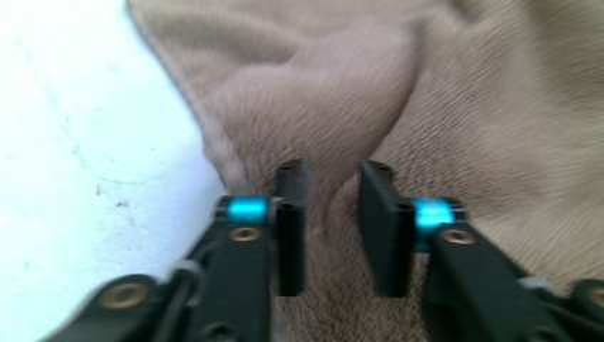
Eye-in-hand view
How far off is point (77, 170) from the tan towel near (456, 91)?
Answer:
~18.0 centimeters
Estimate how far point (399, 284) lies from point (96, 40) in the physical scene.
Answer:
~23.7 centimeters
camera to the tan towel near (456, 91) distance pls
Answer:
~13.0 centimeters
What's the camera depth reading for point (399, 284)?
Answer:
~7.7 centimeters
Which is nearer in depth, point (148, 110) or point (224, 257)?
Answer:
Point (224, 257)
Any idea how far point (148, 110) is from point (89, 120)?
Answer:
~3.1 centimeters
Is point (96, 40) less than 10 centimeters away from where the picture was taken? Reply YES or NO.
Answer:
NO
